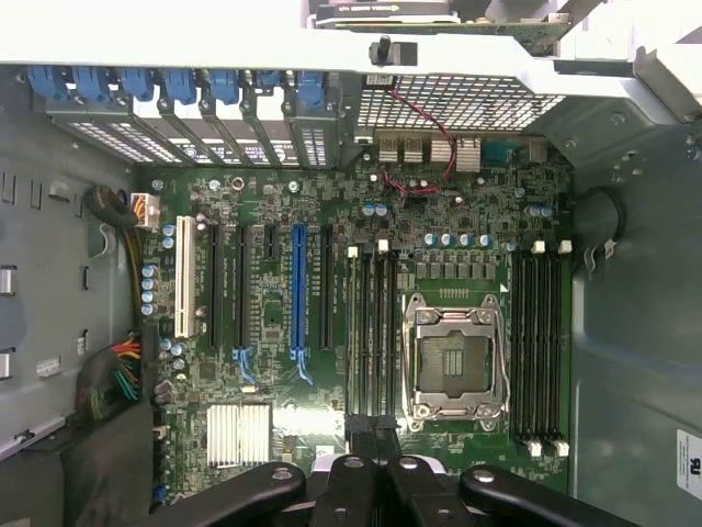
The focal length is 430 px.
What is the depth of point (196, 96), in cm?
20.9
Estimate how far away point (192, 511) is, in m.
0.079
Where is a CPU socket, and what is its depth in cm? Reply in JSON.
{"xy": [456, 373], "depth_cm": 32.5}
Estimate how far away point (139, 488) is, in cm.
27.7
